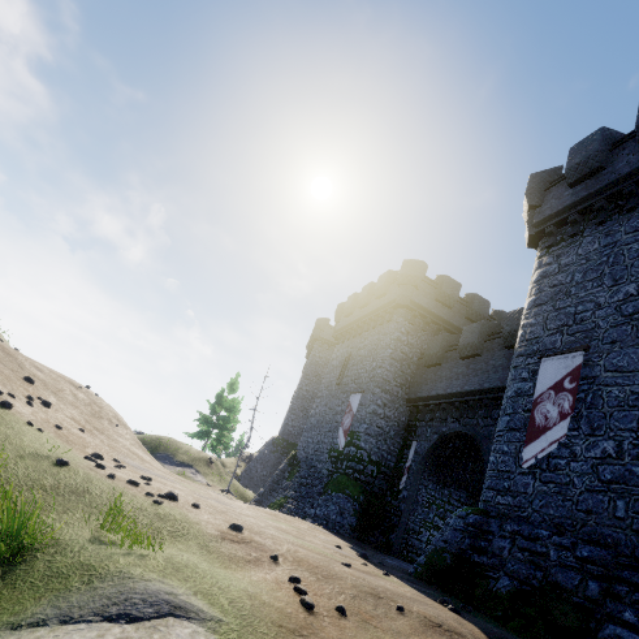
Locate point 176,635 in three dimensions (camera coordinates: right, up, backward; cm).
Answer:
(-130, -288, -352)

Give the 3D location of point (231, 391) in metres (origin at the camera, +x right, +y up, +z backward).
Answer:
(-10.49, -8.66, -48.29)

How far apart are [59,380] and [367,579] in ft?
45.9

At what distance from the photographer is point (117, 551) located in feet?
16.7

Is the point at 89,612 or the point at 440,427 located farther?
the point at 440,427

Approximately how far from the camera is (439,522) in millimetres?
21308

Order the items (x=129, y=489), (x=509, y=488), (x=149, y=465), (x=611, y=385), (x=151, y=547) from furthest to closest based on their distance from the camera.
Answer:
(x=149, y=465) > (x=509, y=488) > (x=611, y=385) > (x=129, y=489) > (x=151, y=547)

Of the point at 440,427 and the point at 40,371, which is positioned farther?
the point at 440,427

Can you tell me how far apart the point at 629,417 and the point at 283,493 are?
21840 millimetres

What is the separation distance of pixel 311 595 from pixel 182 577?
2116mm

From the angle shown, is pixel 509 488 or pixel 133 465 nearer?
pixel 133 465

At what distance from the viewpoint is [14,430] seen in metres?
8.27

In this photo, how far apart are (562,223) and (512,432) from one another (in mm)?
8606

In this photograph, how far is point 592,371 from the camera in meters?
12.5

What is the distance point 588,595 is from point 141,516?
382 inches

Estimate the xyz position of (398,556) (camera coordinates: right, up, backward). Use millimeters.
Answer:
(3915, -11802, -19799)

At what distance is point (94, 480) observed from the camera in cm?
752

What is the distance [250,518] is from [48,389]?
861cm

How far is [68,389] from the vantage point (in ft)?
51.0

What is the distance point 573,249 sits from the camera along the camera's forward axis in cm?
1586

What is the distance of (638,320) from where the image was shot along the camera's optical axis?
12.1 metres

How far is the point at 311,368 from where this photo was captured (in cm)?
5508

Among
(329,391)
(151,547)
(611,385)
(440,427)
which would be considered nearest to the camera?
(151,547)
